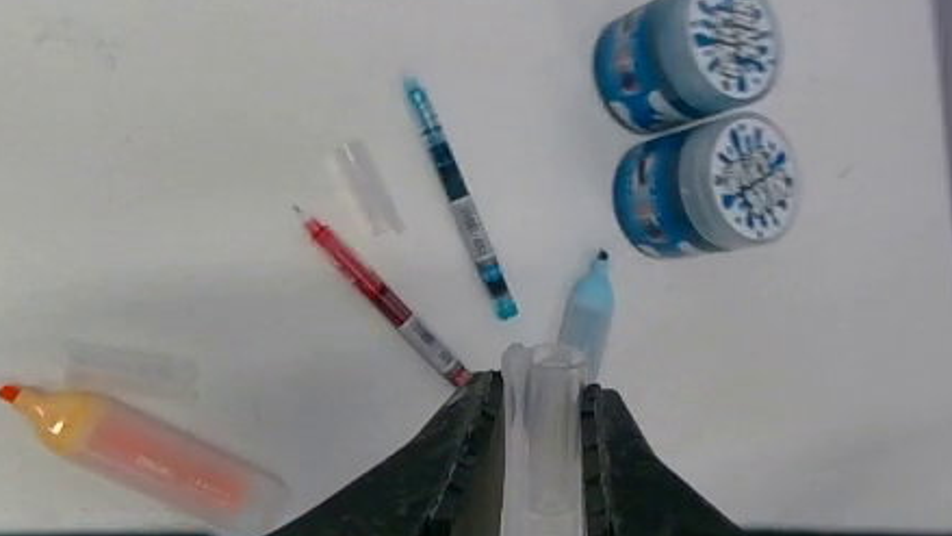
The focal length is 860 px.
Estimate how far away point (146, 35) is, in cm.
31.5
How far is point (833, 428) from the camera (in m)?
0.534
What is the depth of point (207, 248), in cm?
32.4
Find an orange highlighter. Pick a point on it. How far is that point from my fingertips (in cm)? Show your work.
Where the fingertips would meet: at (542, 402), depth ~ 14.9 cm
Orange highlighter: at (92, 430), depth ~ 28.6 cm
Forward = object depth - fingertip depth = 28.6 - 14.9 = 13.7 cm
Right of the fingertips ~ -15.8 cm
Down from the fingertips ~ 2.5 cm
Distance = sqrt(forward**2 + right**2 + down**2) = sqrt(13.7**2 + (-15.8)**2 + 2.5**2) = 21.1 cm
